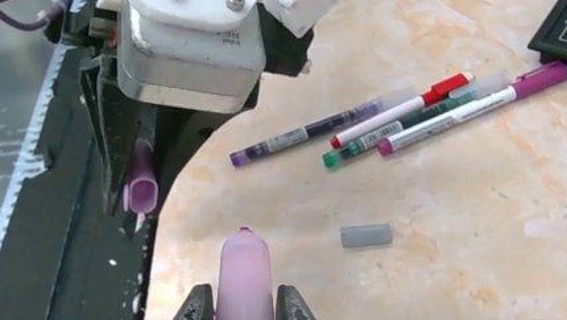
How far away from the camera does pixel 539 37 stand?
16.12 inches

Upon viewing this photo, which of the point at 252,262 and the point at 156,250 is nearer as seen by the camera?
the point at 252,262

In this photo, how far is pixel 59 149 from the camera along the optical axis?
461 mm

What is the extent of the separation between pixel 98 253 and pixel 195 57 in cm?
26.7

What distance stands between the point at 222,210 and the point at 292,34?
0.236 metres

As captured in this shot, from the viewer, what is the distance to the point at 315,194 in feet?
1.280

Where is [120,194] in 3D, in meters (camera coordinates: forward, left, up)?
(0.294, 0.085, -0.018)

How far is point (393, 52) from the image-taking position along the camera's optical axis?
1.518 ft

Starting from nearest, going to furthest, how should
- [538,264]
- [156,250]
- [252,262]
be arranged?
[252,262] → [538,264] → [156,250]

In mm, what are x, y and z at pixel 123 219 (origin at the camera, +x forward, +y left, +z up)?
(409, 117, -43)

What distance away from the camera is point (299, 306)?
0.124 meters

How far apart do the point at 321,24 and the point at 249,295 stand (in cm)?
39.6

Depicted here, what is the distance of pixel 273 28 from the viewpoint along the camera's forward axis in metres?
0.179

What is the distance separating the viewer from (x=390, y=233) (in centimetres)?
35.2

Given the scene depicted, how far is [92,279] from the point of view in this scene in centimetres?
37.9

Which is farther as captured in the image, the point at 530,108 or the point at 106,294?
the point at 530,108

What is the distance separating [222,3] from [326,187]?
0.765ft

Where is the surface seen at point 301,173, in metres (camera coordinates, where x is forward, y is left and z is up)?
(0.405, -0.012, -0.010)

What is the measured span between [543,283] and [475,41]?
208 mm

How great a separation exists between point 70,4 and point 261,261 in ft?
1.707

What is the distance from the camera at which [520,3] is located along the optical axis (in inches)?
18.44

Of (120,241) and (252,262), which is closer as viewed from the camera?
(252,262)

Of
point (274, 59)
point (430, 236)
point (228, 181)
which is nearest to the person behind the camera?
point (274, 59)
